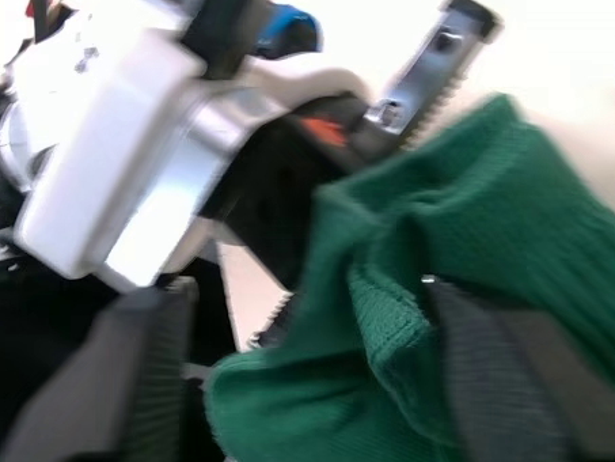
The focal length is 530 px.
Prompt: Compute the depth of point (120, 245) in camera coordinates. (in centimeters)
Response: 10.6 centimeters.

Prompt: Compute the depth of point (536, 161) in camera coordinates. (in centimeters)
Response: 9.8 centimeters.

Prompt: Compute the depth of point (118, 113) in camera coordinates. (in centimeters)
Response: 9.4 centimeters.

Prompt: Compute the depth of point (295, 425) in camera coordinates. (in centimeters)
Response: 12.3 centimeters.

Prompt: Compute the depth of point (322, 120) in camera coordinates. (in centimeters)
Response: 13.7 centimeters.

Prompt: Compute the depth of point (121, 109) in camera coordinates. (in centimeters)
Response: 9.3 centimeters.

